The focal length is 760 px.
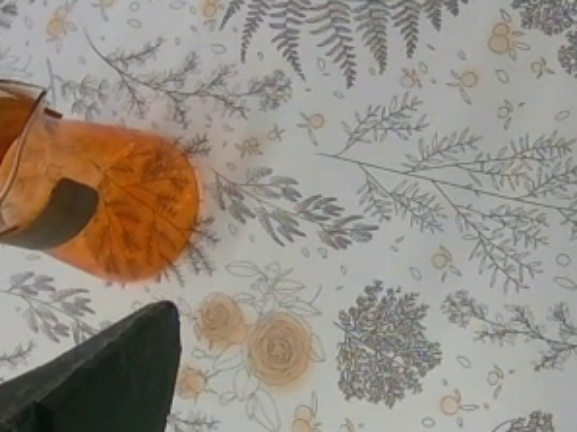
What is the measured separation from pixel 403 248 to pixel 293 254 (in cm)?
6.3

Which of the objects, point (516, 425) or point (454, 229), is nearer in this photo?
point (516, 425)

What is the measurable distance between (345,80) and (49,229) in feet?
0.565

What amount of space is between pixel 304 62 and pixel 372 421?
0.202 meters

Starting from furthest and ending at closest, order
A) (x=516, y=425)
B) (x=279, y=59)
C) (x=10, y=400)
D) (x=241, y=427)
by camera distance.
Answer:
(x=279, y=59), (x=241, y=427), (x=516, y=425), (x=10, y=400)

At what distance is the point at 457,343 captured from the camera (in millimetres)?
370

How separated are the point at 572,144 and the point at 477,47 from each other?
74 mm

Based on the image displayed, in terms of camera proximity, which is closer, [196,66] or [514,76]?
[514,76]

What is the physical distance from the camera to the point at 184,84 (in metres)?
0.473

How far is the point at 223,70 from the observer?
1.518ft

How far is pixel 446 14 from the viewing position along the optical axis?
1.331 feet

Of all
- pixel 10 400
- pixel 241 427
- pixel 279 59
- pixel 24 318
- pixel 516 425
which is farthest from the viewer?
pixel 24 318

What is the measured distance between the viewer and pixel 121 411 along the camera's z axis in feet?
0.407

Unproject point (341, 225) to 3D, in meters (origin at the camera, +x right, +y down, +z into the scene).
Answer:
(0.029, 0.005, 0.410)

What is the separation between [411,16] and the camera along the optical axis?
16.32 inches

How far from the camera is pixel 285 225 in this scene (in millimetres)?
425

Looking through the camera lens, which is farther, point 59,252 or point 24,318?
point 24,318

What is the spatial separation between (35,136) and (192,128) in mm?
125

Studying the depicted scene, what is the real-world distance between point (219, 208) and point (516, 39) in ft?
0.622

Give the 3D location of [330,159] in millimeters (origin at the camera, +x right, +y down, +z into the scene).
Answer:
(24, -31, 420)

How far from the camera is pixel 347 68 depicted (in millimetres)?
426

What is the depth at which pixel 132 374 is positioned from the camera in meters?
0.129

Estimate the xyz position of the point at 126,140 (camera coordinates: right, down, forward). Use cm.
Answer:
(-8.4, -4.0, 41.8)
